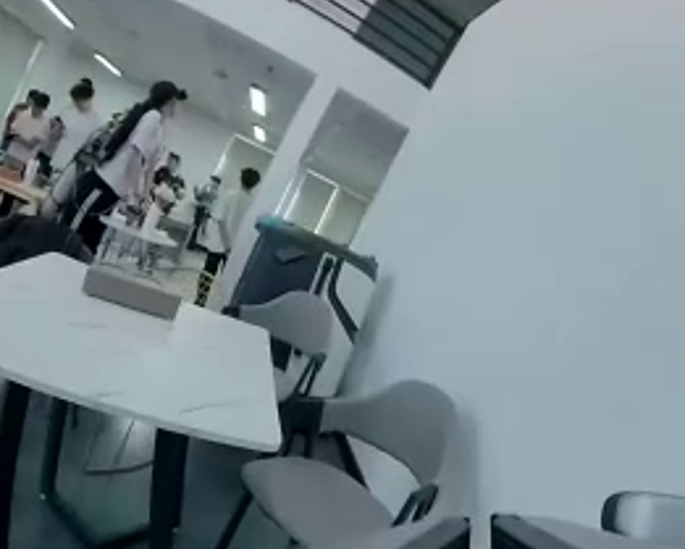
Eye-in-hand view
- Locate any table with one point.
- x=106, y=334
